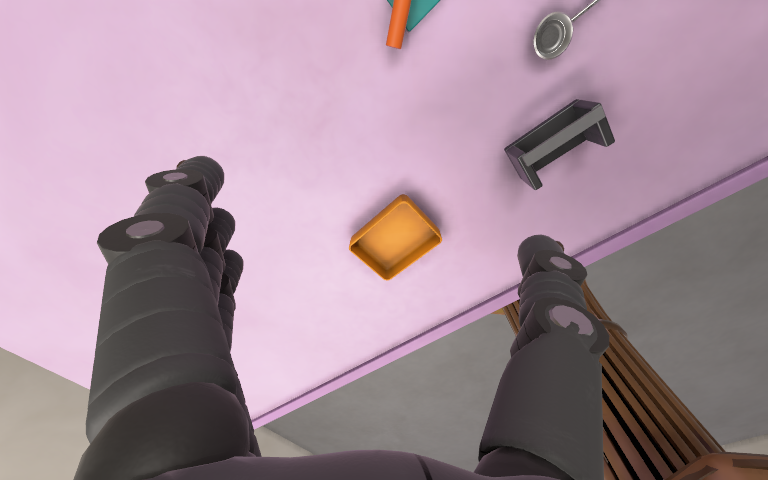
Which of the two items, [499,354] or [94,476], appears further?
[499,354]

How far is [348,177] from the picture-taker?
0.460 metres

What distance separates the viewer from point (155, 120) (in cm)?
42.1

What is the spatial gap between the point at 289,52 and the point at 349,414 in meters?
2.504

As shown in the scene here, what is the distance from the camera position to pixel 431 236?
1.661ft

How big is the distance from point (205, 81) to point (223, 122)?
5.3 cm

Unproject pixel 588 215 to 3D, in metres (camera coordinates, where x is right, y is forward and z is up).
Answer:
(0.343, 0.486, 0.041)

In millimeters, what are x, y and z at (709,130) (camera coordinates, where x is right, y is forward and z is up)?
(467, 415, 157)

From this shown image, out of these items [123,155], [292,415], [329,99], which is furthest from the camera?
[292,415]

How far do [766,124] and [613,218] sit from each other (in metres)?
0.215

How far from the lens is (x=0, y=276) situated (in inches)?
22.60

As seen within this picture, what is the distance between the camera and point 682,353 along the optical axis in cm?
185.8

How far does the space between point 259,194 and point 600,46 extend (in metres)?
0.521

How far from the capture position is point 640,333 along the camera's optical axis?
1774mm

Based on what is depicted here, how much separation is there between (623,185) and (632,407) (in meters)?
0.484

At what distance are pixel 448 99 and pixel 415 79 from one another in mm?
53

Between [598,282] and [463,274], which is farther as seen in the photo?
[598,282]

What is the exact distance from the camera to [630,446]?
1.801 feet

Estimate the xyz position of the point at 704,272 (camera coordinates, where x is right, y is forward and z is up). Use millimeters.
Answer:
(1701, 1536, -172)

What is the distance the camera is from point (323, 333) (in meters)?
0.641

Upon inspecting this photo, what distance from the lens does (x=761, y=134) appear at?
1.368 ft

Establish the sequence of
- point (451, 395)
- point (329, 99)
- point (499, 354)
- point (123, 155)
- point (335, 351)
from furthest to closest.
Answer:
point (451, 395), point (499, 354), point (335, 351), point (123, 155), point (329, 99)

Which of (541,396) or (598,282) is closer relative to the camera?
(541,396)
